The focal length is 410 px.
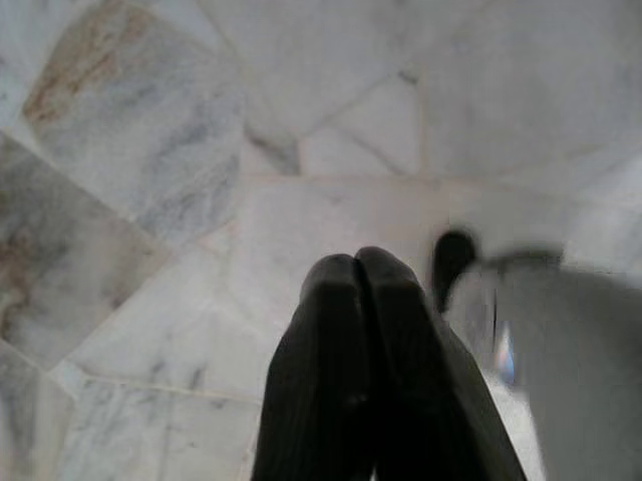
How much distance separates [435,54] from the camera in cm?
62.2

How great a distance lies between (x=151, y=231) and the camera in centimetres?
69.7

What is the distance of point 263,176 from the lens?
666 mm

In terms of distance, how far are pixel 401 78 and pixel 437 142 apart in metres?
0.115

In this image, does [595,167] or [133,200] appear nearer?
[595,167]

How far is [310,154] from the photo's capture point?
2.143 ft

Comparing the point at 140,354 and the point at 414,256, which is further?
the point at 140,354

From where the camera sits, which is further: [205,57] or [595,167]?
[205,57]

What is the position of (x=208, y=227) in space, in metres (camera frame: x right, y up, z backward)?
(-0.195, 0.019, -0.684)

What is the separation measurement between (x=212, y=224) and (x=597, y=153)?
2.001 ft

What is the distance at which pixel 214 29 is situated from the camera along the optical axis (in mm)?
666

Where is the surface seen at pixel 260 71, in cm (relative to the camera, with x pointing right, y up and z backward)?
(-10.4, 27.3, -66.0)

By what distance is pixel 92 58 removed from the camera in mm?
698

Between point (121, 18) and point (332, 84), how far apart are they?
384 mm

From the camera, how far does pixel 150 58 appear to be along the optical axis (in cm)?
68.4

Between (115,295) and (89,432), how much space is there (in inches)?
10.21

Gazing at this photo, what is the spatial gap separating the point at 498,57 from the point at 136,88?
58.9 cm

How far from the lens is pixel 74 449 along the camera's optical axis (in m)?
0.735

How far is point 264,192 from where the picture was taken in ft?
2.190

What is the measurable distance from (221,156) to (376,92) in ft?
0.894

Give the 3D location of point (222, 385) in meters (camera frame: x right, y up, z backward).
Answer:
(-0.175, -0.250, -0.694)
